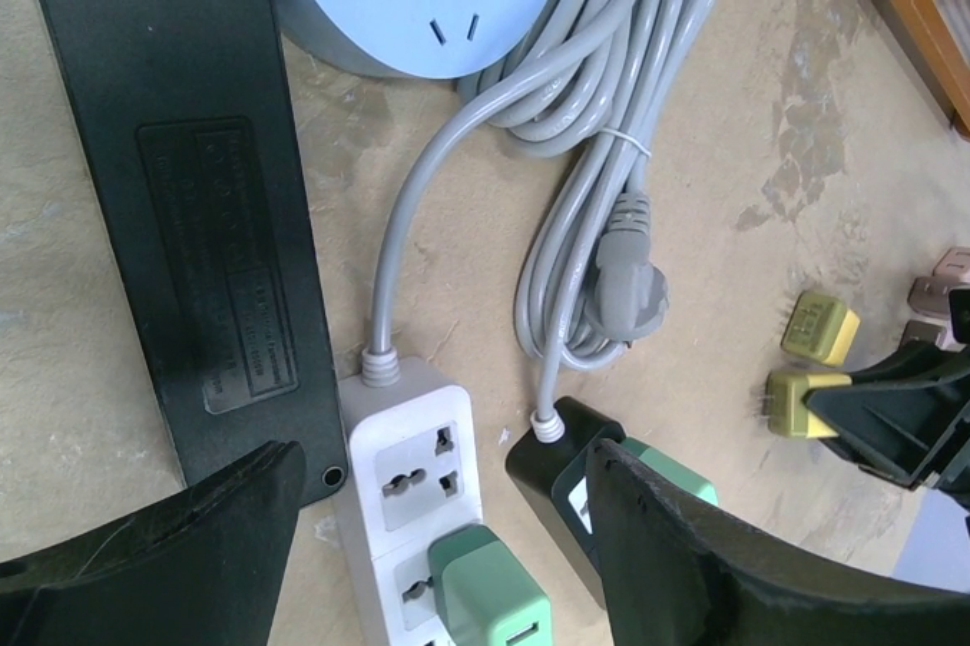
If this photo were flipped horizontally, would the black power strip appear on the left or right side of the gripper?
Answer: right
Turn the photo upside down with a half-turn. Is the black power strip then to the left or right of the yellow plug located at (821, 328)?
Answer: right
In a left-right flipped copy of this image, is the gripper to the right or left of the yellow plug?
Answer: right
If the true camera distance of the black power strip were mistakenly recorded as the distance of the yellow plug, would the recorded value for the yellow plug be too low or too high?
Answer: too low
